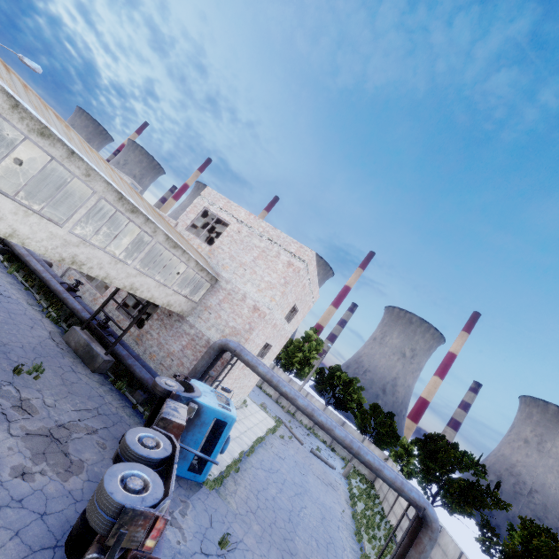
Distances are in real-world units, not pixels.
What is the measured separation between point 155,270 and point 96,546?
14766 mm

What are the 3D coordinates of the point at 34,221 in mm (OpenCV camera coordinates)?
(-6943, -1623, 8087)

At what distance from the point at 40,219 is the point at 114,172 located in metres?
3.34

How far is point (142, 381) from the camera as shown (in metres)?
14.6

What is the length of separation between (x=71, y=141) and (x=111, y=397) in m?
11.0

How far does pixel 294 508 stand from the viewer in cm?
1571

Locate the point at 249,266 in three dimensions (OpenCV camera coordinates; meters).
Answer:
(-1.94, -0.83, 18.20)

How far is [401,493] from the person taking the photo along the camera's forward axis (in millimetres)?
11410

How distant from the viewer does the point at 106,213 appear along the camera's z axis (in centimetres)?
3508

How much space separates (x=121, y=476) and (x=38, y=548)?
9.31 ft

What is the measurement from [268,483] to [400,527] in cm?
1476

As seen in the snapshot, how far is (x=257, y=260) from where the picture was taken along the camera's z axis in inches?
719

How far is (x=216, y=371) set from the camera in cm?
1634

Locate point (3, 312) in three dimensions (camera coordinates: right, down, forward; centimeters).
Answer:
(-1311, 157, 1349)

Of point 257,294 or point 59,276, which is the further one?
point 59,276

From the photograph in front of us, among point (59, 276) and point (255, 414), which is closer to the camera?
point (59, 276)

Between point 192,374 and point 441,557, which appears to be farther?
point 441,557

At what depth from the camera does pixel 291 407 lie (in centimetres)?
3811

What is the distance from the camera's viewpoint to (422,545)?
10789 mm

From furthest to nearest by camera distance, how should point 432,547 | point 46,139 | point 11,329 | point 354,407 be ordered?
point 354,407, point 11,329, point 432,547, point 46,139

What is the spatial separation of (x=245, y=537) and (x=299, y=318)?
16.3m

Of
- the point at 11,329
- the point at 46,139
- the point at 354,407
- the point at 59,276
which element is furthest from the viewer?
the point at 354,407

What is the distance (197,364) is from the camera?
47.5ft
